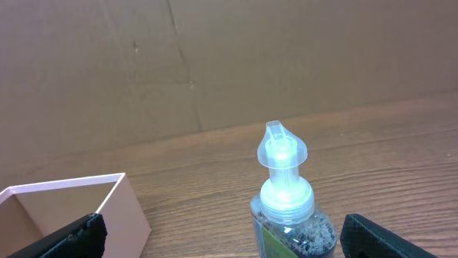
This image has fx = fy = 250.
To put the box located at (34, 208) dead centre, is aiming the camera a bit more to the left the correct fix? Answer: yes
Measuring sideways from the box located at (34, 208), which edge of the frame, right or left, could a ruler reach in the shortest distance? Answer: left
